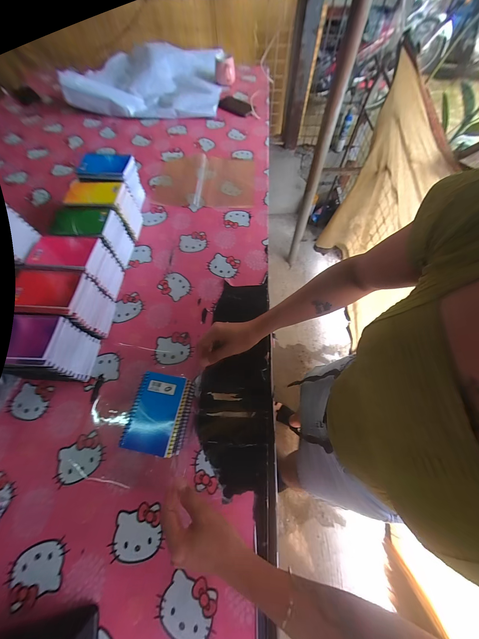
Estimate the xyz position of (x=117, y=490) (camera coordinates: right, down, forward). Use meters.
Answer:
(-0.216, 0.302, 0.407)

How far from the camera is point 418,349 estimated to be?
8.03 inches

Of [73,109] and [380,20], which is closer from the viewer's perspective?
[73,109]

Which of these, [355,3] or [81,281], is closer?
[81,281]

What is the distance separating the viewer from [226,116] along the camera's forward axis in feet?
3.130

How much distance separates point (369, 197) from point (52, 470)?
5.649 feet

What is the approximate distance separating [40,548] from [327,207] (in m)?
2.321

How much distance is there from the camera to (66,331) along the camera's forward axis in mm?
439

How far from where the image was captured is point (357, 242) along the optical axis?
4.599ft

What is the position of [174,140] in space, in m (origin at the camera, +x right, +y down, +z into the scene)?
(-0.255, -0.696, 0.897)

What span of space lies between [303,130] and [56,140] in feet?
5.045

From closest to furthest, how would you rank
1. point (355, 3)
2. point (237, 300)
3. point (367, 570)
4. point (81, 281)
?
point (81, 281)
point (237, 300)
point (355, 3)
point (367, 570)

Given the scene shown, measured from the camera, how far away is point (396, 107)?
107.7 cm

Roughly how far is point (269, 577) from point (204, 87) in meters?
1.597

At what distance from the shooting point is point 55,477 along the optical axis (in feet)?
1.379

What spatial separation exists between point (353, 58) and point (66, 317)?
53.89 inches

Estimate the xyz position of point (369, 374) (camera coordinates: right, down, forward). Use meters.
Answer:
(0.137, 0.058, 0.243)

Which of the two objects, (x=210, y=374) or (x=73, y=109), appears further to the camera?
(x=73, y=109)

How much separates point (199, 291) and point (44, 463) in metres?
0.456

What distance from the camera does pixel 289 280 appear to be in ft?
5.550

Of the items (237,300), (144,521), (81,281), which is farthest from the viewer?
(237,300)

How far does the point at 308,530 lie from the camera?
1076 mm

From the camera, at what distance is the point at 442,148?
0.748 m
